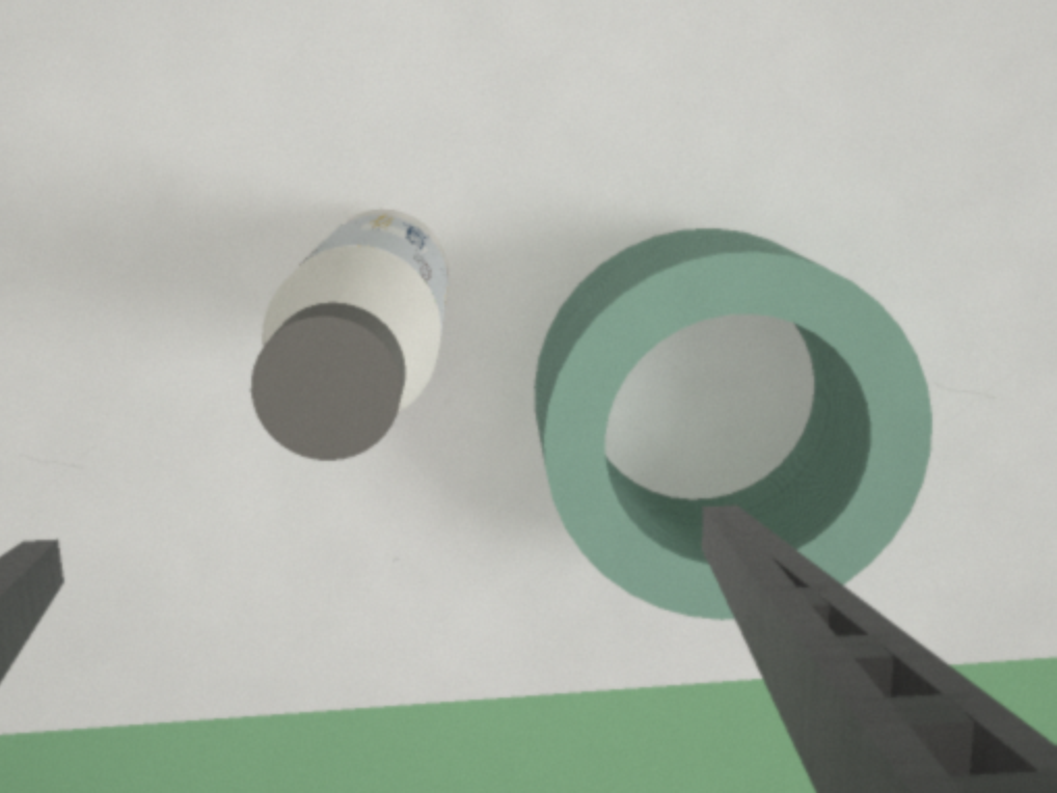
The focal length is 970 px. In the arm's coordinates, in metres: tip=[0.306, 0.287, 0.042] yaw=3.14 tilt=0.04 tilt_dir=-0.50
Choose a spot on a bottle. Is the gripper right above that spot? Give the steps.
Bottle: pixel (351, 337)
Going straight down, the gripper lands at: (425, 338)
Gap right in the image ≈ -0.012 m
Gap up in the image ≈ 0.009 m
Image right, in the arm's axes = (cos(yaw), sin(yaw)) = (cos(3.14), sin(3.14)) = (-1.000, 0.002)
Image up, in the arm's axes = (-sin(yaw), cos(yaw)) = (-0.002, -1.000)
Move = gap right × image right + gap up × image up = -0.012 × (-1.000, 0.002) + 0.009 × (-0.002, -1.000) = (0.012, -0.009) m
Goal = tip + move = (0.306, 0.287) + (0.012, -0.009) = (0.318, 0.278) m
Length of the move = √(0.012² + (-0.009)²) = 0.015 m
Lined up (within 0.02 m)? 0.015 < 0.02, so yes
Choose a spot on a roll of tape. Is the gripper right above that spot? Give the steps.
Roll of tape: pixel (812, 486)
Going straight down, the gripper lands at: (425, 338)
Gap right in the image ≈ 0.114 m
Gap up in the image ≈ -0.071 m
Image right, in the arm's axes = (cos(yaw), sin(yaw)) = (cos(3.14), sin(3.14)) = (-1.000, 0.002)
Image up, in the arm's axes = (-sin(yaw), cos(yaw)) = (-0.002, -1.000)
Move = gap right × image right + gap up × image up = 0.114 × (-1.000, 0.002) + (-0.071) × (-0.002, -1.000) = (-0.114, 0.071) m
Goal = tip + move = (0.306, 0.287) + (-0.114, 0.071) = (0.192, 0.358) m
Length of the move = √((-0.114)² + 0.071²) = 0.134 m
Lined up (within 0.02 m)? 0.134 ≥ 0.02, so no
